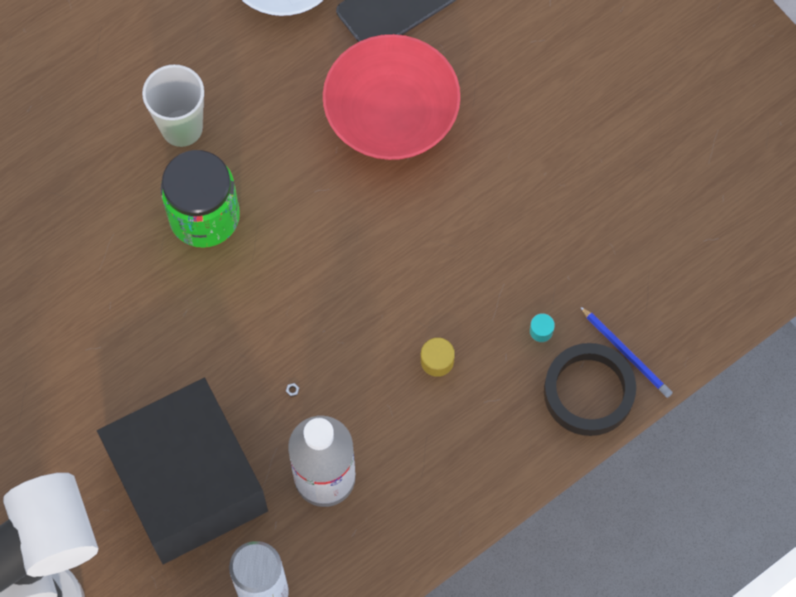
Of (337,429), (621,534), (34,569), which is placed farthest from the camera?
(621,534)

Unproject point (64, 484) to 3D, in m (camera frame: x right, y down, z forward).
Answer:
(-0.311, 0.173, 1.840)

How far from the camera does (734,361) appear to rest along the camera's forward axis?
2.230 m

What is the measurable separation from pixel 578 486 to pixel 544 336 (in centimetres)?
69.2

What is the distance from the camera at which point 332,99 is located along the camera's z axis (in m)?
2.291

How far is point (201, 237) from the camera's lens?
2.223 m

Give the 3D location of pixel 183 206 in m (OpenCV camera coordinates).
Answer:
(-0.235, -0.100, 2.164)

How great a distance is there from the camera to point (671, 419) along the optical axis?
9.448 ft

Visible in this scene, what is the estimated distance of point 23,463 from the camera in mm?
2172

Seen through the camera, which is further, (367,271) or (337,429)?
(367,271)

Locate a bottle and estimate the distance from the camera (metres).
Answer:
(322, 460), 2.024 metres

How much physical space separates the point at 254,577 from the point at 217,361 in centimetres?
31.0

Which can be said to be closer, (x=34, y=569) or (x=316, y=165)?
(x=34, y=569)

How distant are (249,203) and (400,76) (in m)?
0.235

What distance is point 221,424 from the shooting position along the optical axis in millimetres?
2088

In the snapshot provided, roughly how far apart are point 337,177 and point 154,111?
22.3 centimetres

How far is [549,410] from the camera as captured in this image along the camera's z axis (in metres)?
2.188

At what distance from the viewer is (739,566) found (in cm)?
280.6

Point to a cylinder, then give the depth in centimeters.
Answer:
(437, 356), 218.4 centimeters
